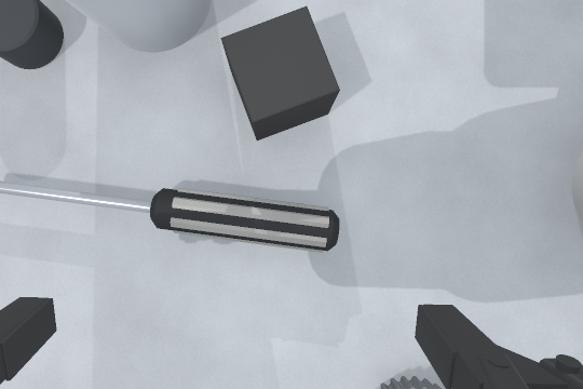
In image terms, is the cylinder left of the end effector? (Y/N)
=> Y
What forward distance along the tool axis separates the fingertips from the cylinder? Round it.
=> 3 inches
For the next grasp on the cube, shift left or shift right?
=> Right
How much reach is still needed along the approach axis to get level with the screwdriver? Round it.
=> 2 inches
